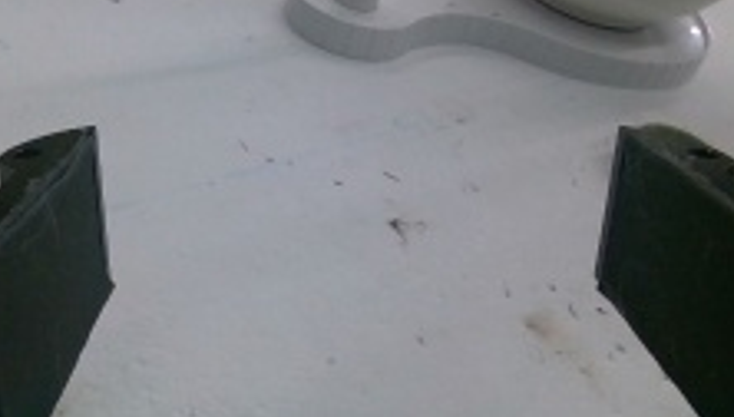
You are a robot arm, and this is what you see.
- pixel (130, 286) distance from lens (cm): 19
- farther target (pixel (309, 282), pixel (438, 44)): pixel (438, 44)
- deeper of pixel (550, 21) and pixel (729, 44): pixel (729, 44)
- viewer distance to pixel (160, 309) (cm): 18
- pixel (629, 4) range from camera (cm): 34
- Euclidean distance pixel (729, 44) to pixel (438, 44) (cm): 21
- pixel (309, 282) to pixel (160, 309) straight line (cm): 4
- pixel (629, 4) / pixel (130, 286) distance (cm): 27
